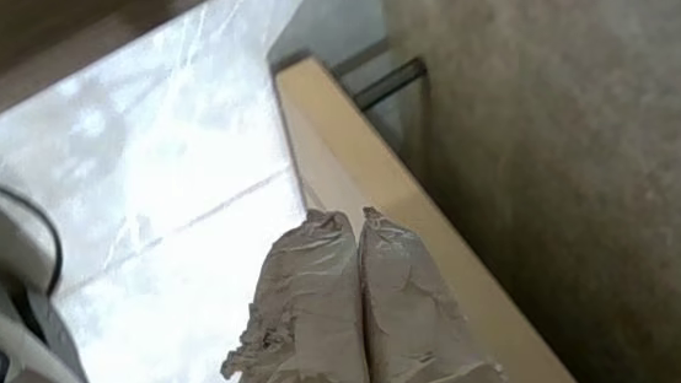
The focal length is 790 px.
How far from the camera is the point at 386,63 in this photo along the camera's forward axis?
2.689 ft

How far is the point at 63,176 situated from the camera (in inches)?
27.95

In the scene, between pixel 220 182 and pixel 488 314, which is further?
pixel 220 182

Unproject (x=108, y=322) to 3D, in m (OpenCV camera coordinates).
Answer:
(-0.263, 0.147, 0.872)

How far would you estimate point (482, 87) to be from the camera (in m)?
0.66

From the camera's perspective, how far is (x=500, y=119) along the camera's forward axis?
664mm

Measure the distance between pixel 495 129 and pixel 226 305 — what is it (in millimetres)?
436

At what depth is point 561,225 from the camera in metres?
0.66

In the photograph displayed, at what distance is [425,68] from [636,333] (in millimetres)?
301

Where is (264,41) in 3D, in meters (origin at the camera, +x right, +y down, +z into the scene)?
(-0.070, -0.133, 0.728)

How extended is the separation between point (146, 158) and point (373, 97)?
218 mm

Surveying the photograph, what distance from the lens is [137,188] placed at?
76.6 centimetres

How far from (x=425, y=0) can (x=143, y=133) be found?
0.27 meters

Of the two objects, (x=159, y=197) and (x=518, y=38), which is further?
(x=159, y=197)

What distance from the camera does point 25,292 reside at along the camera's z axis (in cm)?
73.0

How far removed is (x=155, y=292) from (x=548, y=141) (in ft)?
1.58

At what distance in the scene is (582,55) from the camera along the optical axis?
0.51 metres

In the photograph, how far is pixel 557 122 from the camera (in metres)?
0.58

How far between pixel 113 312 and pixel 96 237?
0.12m

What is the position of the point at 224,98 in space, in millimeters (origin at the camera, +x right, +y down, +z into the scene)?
(-110, -85, 748)
